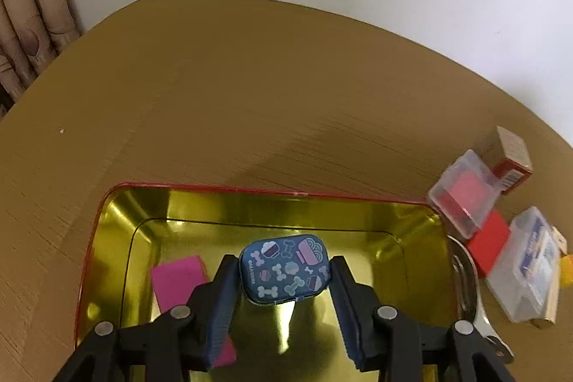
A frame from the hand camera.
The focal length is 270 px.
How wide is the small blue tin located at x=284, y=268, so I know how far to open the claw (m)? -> Looks like 0.040 m.
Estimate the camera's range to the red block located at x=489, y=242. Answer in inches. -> Its depth is about 6.4 in.
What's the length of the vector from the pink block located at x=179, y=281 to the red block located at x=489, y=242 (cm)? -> It comes to 22.3 cm.
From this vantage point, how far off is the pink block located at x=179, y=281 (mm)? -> Maybe 126 mm.
